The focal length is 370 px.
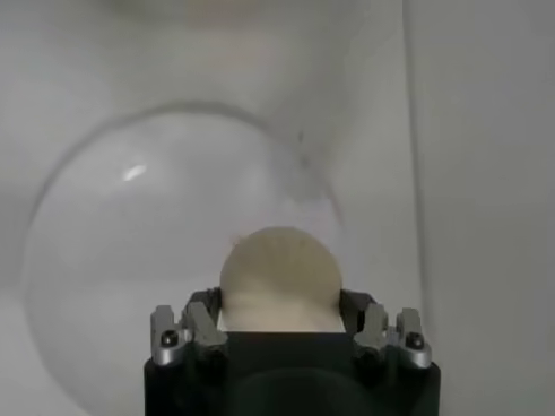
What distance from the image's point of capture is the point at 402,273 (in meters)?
0.43

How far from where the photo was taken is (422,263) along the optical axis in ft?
1.45

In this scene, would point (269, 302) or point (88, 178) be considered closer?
point (269, 302)

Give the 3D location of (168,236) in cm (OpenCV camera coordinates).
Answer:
(-10.7, 2.8, 36.0)

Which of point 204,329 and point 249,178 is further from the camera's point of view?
point 249,178

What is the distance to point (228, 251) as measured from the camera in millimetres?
375

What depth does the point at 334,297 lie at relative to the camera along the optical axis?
216 millimetres

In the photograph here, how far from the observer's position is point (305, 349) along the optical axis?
0.15 meters

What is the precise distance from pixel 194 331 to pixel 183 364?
1.7 cm

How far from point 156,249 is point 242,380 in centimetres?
24.8

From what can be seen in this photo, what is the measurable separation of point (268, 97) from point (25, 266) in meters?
0.29

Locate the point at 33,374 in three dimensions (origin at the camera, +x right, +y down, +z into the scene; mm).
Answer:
(-221, 151, 322)

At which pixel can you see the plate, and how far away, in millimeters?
(111, 239), 343 millimeters

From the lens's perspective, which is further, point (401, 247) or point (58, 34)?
point (401, 247)

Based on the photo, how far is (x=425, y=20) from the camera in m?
0.47

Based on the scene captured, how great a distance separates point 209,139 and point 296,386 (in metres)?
0.28

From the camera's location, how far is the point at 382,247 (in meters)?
0.43

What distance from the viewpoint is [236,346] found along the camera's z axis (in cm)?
15.2
